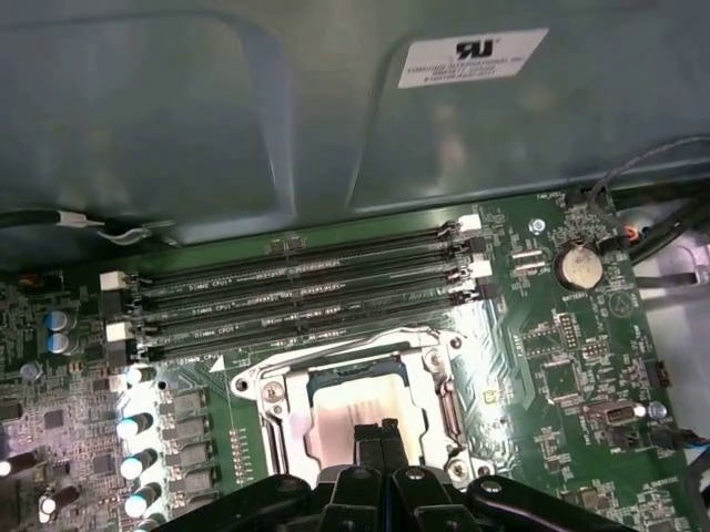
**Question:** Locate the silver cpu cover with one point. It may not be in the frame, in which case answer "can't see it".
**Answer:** <283, 416>

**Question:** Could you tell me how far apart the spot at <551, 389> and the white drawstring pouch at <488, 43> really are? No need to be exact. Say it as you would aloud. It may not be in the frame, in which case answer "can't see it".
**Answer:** can't see it

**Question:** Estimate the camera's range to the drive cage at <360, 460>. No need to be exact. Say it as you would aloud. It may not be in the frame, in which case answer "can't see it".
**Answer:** can't see it

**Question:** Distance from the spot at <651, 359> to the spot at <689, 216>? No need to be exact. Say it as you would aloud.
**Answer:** eight centimetres

